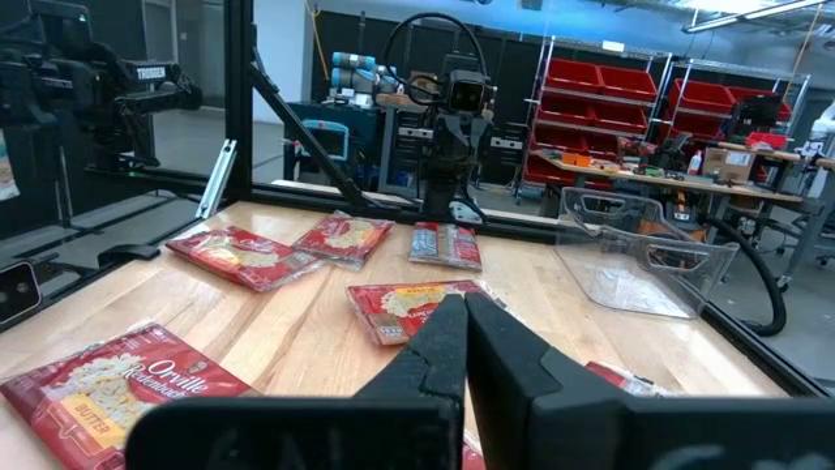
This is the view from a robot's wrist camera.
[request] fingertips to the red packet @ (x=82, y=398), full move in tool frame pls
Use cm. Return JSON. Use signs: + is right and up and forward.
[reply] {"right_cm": -23.4, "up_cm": -14.2, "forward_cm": 12.5}
